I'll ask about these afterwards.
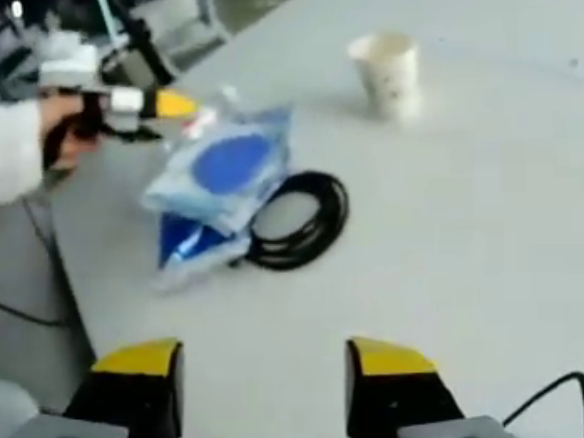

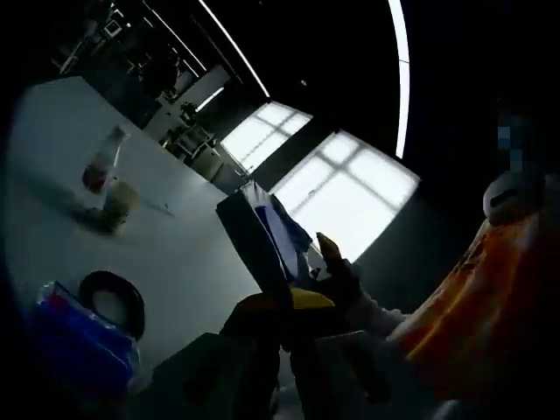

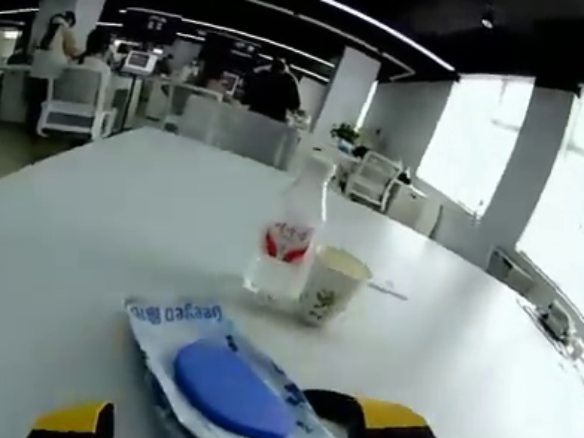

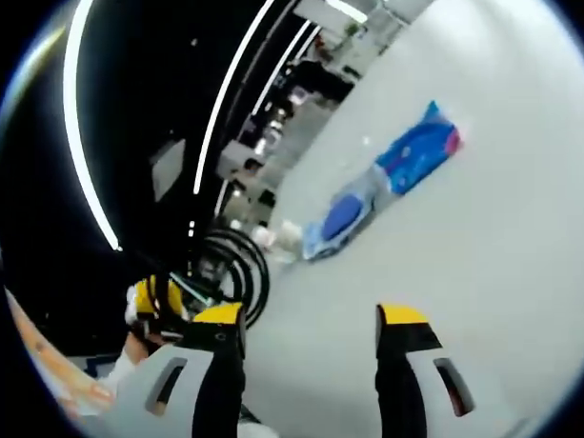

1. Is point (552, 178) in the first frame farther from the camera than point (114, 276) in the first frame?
no
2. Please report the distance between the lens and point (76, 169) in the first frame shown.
The depth is 633 mm.
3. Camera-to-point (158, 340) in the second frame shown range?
The camera is 172 mm from point (158, 340) in the second frame shown.
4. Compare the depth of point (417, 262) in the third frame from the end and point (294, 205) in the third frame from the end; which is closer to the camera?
Point (417, 262) in the third frame from the end is the nearer one.
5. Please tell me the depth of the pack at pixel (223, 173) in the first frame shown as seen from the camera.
The camera is 365 mm from the pack at pixel (223, 173) in the first frame shown.
